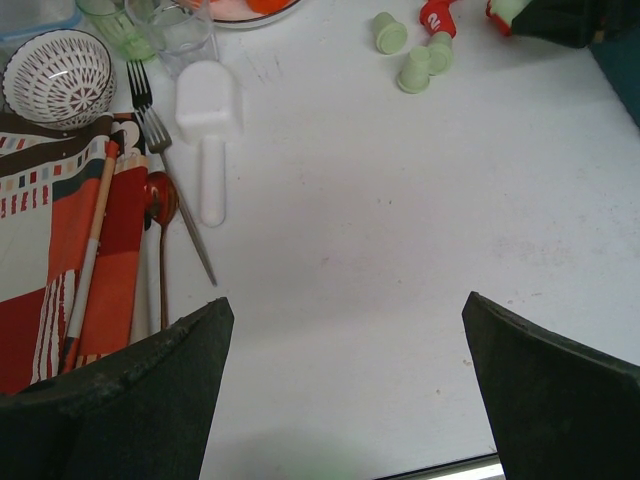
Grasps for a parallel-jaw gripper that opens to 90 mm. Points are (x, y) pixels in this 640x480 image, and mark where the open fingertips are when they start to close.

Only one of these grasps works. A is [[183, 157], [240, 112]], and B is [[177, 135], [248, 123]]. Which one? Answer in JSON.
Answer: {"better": "B", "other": "finger_hits_object"}

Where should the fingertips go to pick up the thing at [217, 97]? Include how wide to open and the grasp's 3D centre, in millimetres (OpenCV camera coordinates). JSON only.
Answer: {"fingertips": [[175, 128], [247, 127]], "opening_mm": 80, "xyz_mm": [-121, -125, 429]}

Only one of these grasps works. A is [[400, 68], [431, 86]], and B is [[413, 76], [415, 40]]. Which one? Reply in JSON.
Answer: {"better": "A", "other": "finger_hits_object"}

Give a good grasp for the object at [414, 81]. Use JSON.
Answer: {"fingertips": [[389, 74], [436, 82]]}

